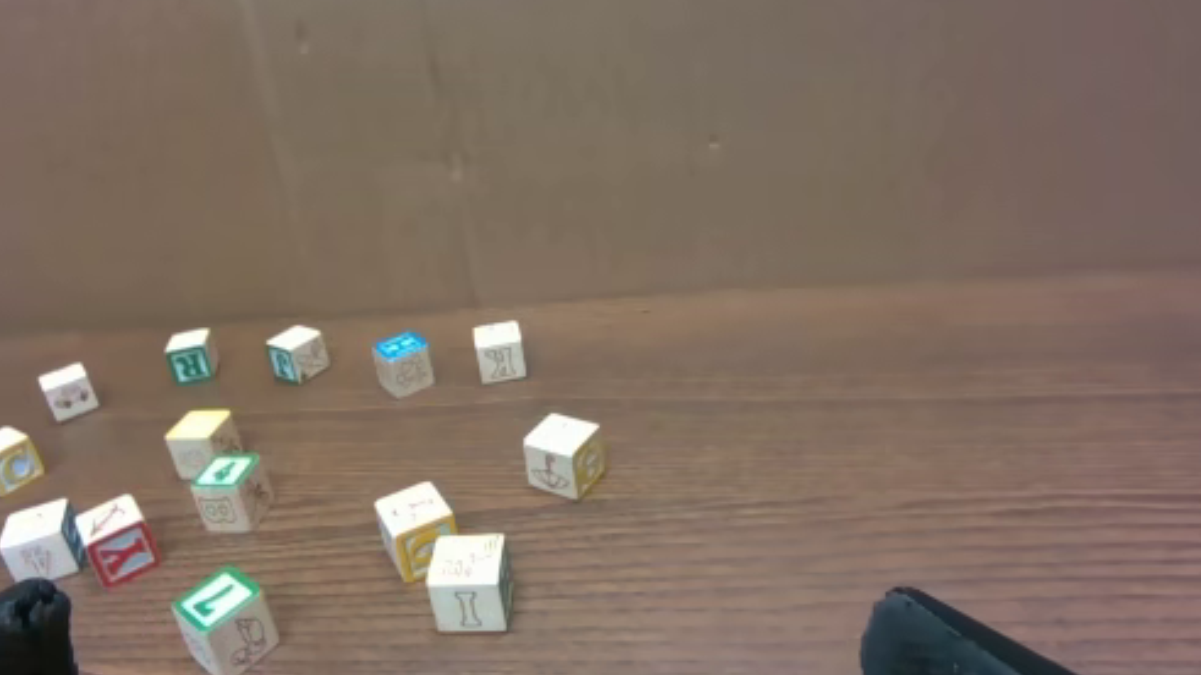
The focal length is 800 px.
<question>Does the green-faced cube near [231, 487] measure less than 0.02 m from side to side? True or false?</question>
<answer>False.</answer>
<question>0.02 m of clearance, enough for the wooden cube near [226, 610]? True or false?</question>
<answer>False.</answer>
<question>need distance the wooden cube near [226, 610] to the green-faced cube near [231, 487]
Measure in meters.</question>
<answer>Around 0.096 m.</answer>
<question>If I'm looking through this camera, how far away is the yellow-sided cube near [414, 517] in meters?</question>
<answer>Around 0.369 m.</answer>
